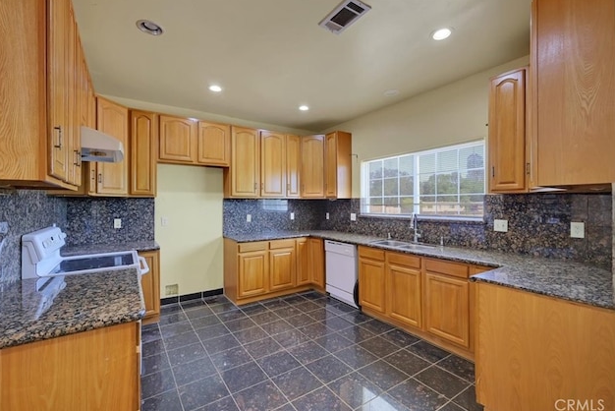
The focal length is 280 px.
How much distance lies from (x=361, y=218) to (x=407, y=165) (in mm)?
1003

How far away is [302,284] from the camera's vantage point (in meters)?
4.03

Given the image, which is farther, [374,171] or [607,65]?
[374,171]

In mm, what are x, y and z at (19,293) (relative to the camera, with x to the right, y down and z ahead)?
(-1523, 464, 1477)

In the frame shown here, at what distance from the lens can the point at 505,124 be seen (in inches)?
85.8

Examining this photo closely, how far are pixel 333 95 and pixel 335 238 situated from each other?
177 centimetres

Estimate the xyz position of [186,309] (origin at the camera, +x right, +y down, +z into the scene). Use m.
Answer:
(-1.51, 1.29, 3.46)

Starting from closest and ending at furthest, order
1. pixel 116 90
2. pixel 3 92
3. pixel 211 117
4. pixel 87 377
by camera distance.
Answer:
pixel 3 92, pixel 87 377, pixel 116 90, pixel 211 117

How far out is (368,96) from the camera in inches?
129

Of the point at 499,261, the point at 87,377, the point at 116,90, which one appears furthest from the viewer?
the point at 116,90

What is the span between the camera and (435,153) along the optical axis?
3.13 m

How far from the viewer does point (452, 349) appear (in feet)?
7.90

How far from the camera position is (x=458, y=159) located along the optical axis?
292 cm

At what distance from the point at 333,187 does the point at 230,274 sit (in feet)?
6.23

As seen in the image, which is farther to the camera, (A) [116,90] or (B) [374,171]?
(B) [374,171]

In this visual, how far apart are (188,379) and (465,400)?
196 cm

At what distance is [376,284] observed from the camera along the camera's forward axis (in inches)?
121

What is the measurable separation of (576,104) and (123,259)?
3.26 m

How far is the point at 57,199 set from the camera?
8.96 ft

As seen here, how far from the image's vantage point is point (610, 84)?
1.25 m

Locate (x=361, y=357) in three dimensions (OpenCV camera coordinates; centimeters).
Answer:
(46, 129, 236)

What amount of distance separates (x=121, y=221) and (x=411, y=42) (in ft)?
11.6

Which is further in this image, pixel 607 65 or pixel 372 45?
pixel 372 45
